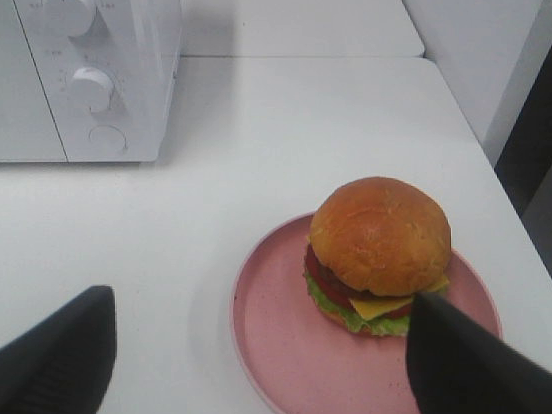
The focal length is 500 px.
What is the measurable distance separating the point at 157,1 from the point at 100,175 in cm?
18.8

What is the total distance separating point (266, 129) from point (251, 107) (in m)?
0.047

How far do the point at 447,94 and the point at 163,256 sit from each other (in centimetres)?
41.8

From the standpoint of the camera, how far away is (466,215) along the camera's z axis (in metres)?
0.496

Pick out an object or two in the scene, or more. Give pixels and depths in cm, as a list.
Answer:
- pink plate [276, 362]: 38.0 cm

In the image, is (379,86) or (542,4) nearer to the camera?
(542,4)

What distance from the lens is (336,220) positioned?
0.367 m

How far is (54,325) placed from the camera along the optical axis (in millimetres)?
93

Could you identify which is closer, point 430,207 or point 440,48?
point 430,207

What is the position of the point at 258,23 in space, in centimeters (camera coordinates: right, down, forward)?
(-2.7, -28.1, 76.2)

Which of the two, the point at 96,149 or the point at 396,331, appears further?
the point at 96,149

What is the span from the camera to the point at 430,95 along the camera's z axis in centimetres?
63.9

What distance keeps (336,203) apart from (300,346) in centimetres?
11.4

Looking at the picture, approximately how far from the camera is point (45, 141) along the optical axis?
0.484m

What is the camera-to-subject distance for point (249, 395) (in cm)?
36.3

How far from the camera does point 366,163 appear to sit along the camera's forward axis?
1.787ft

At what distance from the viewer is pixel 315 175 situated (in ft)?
1.730

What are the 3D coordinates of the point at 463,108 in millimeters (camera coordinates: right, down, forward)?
(231, -122, 621)
